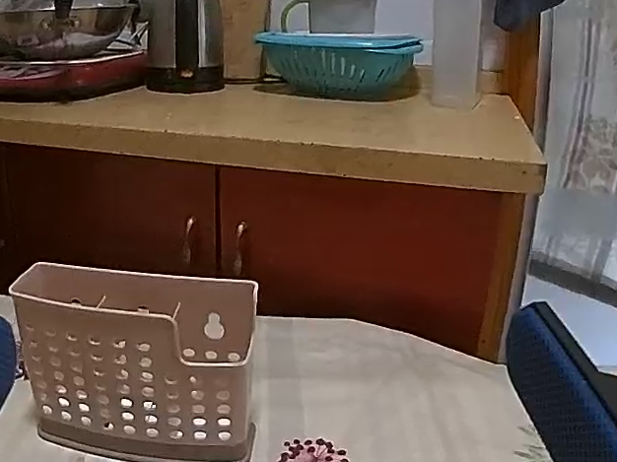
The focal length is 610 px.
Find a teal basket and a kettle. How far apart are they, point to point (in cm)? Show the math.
Teal basket: pixel (313, 63), depth ≈ 102.4 cm
Kettle: pixel (182, 18), depth ≈ 105.4 cm
Offset across the image ≈ 24.5 cm
Depth offset = 105.4 - 102.4 = 3.0 cm
Distance = √(offset across the image² + depth offset²) = √(24.5² + 3.0²) = 24.7 cm
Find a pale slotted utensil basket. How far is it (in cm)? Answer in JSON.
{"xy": [139, 365], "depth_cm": 41.5}
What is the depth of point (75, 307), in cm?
40.9
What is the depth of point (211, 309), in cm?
46.2
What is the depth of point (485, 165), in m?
0.657
